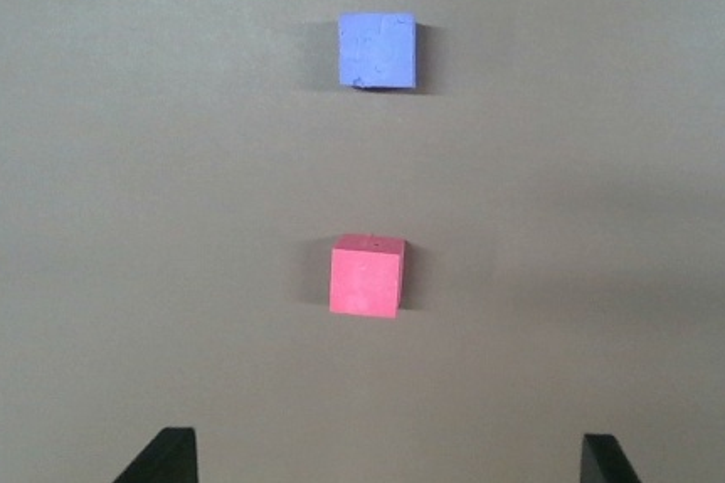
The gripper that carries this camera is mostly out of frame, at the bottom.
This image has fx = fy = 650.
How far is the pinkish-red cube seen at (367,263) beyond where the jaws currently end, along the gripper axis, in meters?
0.411 meters ahead.
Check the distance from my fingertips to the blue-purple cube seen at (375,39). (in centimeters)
43.2 centimeters in a straight line.
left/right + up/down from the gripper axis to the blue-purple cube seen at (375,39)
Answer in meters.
Go 0.036 meters to the left and 0.181 meters up.
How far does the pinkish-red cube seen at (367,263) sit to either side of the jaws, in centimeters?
4.6 centimeters to the left, roughly.
